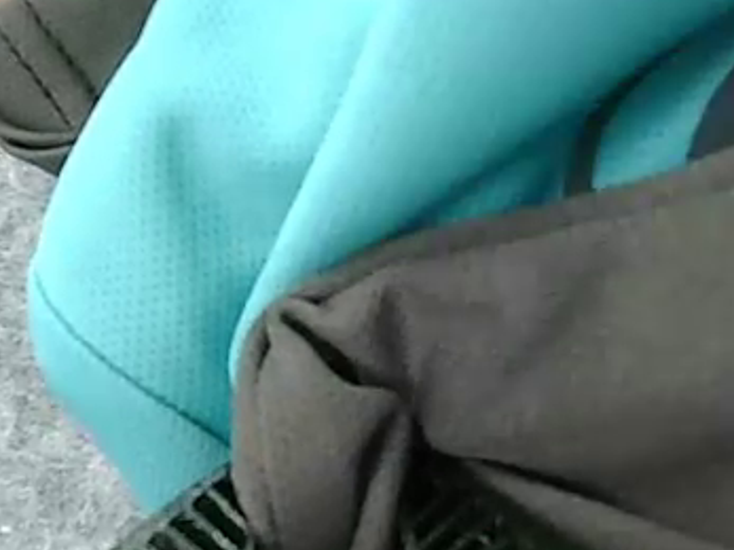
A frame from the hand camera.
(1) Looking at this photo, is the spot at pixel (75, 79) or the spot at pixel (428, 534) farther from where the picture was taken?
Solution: I'd go with the spot at pixel (75, 79).
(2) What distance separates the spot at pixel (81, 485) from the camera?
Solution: I'd estimate 0.160 m.
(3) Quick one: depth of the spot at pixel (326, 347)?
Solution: 0.106 m or so.
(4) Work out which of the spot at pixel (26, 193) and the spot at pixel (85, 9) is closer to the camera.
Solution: The spot at pixel (85, 9), by the look of it.
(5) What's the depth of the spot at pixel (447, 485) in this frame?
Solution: Maybe 0.111 m.
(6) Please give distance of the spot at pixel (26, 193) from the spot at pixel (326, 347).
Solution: The distance is about 0.092 m.
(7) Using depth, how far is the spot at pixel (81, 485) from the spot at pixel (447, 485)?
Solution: Straight line: 0.075 m.
